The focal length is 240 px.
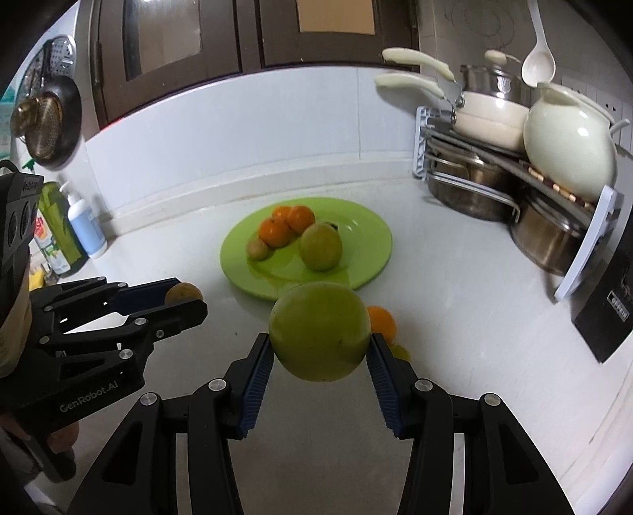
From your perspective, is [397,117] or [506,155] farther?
[397,117]

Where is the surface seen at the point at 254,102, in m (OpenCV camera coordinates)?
(-0.122, -0.310, 0.354)

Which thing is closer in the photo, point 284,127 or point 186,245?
point 186,245

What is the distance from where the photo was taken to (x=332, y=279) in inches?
10.15

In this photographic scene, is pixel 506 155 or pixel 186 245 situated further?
pixel 186 245

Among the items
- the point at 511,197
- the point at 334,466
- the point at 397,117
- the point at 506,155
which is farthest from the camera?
the point at 397,117

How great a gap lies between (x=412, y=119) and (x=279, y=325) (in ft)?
1.71

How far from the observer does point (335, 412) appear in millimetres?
165

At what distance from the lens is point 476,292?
0.24 meters

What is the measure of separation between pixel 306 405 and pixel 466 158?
39.5cm

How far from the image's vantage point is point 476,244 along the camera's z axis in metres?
0.31

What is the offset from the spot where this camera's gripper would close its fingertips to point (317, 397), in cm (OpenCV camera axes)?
(-0.4, 6.3, 4.7)

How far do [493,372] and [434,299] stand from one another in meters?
0.10

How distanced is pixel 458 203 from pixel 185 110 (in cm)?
52.5

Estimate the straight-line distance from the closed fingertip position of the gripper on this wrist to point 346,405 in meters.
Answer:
0.08

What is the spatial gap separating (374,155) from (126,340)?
0.52 meters

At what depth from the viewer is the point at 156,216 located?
432mm

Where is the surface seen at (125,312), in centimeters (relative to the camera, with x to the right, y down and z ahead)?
(-13.3, 2.7, 12.5)

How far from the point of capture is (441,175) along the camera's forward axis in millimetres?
328

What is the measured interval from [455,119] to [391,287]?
0.33 metres

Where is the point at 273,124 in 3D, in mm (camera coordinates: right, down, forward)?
(-88, -276, 392)

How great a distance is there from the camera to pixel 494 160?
259 mm

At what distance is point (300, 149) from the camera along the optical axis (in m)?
0.44

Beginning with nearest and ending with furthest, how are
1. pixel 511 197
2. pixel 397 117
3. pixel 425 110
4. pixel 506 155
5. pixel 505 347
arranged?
1. pixel 505 347
2. pixel 506 155
3. pixel 511 197
4. pixel 425 110
5. pixel 397 117

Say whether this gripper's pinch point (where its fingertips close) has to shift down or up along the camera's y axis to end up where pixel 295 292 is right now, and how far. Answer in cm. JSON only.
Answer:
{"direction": "up", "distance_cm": 2.7}

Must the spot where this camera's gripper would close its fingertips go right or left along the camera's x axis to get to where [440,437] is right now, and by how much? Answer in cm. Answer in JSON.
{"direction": "right", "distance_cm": 3.2}

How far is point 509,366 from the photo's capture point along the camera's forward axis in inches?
6.64
